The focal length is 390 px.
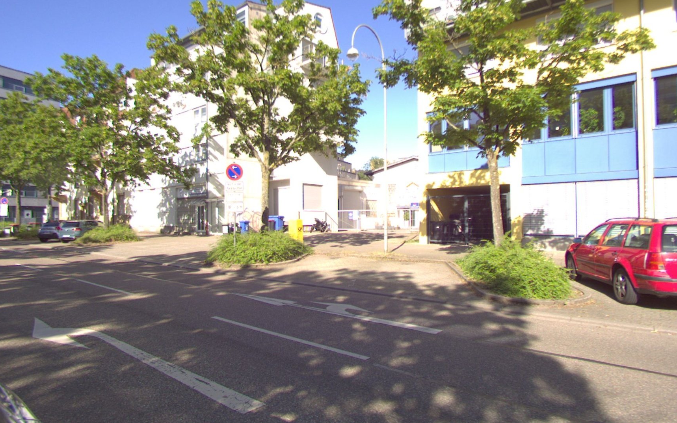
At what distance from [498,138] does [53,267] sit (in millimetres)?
14287

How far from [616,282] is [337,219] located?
27.4m

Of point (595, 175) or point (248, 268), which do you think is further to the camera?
point (595, 175)

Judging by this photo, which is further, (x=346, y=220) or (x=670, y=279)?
(x=346, y=220)

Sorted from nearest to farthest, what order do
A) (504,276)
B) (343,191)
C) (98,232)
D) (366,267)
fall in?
(504,276) < (366,267) < (98,232) < (343,191)

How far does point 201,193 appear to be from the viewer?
30.0 m

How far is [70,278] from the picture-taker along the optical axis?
1011 cm

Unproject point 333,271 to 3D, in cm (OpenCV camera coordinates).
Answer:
(-15, 169, 1149)

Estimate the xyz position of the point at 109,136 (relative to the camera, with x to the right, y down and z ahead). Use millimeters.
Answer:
(-12872, -4113, 21605)

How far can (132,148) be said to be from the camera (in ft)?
83.7

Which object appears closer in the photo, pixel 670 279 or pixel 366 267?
pixel 670 279

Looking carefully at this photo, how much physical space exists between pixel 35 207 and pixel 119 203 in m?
48.3

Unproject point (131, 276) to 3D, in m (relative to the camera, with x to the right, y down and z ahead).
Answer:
(-5.90, 1.79, 10.96)

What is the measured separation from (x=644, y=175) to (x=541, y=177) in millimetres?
3055

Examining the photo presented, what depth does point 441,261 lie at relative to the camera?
41.9 feet

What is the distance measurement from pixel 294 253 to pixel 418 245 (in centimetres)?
611

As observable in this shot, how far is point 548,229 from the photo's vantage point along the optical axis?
15.3 metres

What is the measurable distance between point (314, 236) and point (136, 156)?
12.1 metres

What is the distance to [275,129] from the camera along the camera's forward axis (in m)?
15.6

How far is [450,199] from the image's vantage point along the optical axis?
20253mm

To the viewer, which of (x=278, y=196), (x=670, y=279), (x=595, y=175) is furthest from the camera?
(x=278, y=196)

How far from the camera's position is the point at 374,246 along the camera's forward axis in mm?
18254

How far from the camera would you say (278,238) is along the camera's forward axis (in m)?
13.3
